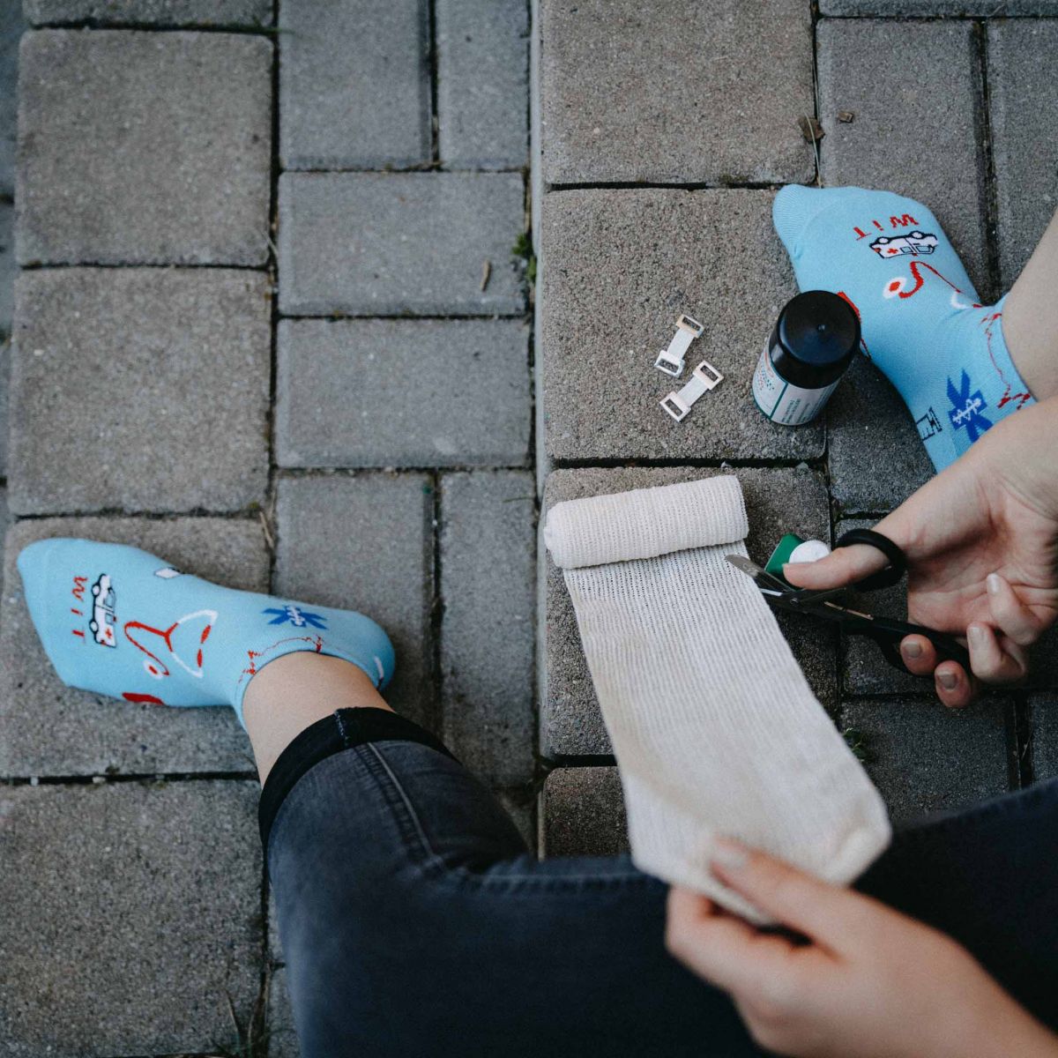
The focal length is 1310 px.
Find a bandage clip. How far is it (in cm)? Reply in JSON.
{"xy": [678, 346], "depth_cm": 80.0}
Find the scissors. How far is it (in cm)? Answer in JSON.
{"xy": [851, 615], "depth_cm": 70.2}
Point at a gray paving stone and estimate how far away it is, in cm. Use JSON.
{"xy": [488, 621], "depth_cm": 83.7}
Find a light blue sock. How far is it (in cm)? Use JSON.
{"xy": [174, 628], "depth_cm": 81.2}
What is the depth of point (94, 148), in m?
0.88
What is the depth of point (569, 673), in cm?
76.9
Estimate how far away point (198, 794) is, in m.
0.81
